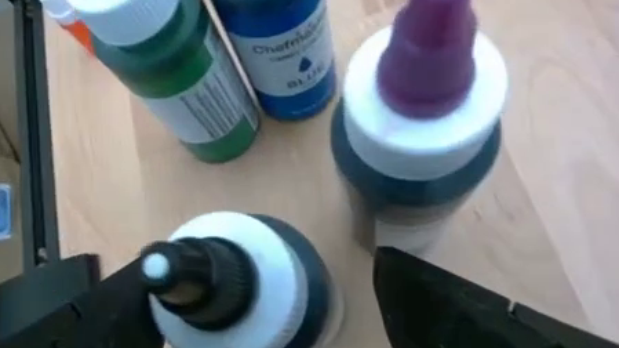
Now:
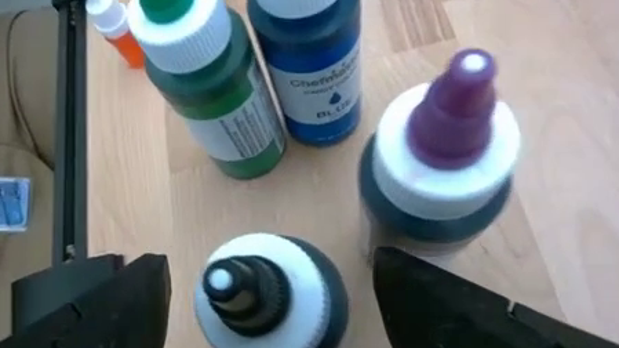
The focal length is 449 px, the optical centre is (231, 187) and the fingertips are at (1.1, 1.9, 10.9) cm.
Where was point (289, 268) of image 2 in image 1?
[255, 249]
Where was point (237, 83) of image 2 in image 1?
[194, 52]
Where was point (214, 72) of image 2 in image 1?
[166, 41]
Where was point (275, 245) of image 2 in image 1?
[238, 223]
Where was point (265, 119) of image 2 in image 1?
[232, 93]
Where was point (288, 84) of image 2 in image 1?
[252, 52]
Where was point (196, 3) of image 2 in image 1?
out of view
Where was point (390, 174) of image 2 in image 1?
[363, 131]
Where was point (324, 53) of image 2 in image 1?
[286, 11]
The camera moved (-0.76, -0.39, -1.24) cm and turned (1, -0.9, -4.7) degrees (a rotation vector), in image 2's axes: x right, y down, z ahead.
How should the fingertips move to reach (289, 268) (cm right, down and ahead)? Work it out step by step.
Same point in image 1: (255, 249)
Lens distortion: small
With the camera's turn undone = (255, 249) rotated by (-1, 0.9, 4.7) degrees = (257, 259)
Disparity in x = 257 - 289 = -32 px
Pixels from centre = 257 - 231 = 26 px
Depth = (focal length * move right - pixels from centre * move ahead) / disparity = (449 * (-0.76) - 26 * (-1.24)) / (-32) = (-341.24 - (-32.24)) / (-32) = -309 / (-32) = 9.7 cm
Right of the camera = (x - centre x) * depth / focal length = (289 - 231) * 9.7 / 449 = 1.3 cm
Down from the camera = (y - centre y) * depth / focal length = (268 - 187) * 9.7 / 449 = 1.7 cm
Offset = (right, down, depth) - fingertips = (1.3, 1.7, 9.7) - (1.1, 1.9, 10.9) = (0.2, -0.2, -1.2) cm
Would closing now pinch that exact spot? yes
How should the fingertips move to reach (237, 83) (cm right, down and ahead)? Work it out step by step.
Same point in image 1: (194, 52)
Lens distortion: small
With the camera's turn undone = (194, 52) rotated by (-1, 0.9, 4.7) degrees = (212, 58)
Disparity in x = 212 - 237 = -25 px
Pixels from centre = 212 - 231 = -19 px
Depth = (focal length * move right - pixels from centre * move ahead) / disparity = (449 * (-0.76) - (-19) * (-1.24)) / (-25) = (-341.24 - 23.56) / (-25) = -364.8 / (-25) = 14.6 cm
Right of the camera = (x - centre x) * depth / focal length = (237 - 231) * 14.6 / 449 = 0.2 cm
Down from the camera = (y - centre y) * depth / focal length = (83 - 187) * 14.6 / 449 = -3.4 cm
Offset = (right, down, depth) - fingertips = (0.2, -3.4, 14.6) - (1.1, 1.9, 10.9) = (-0.9, -5.3, 3.7) cm
Would closing now pinch that exact spot? no
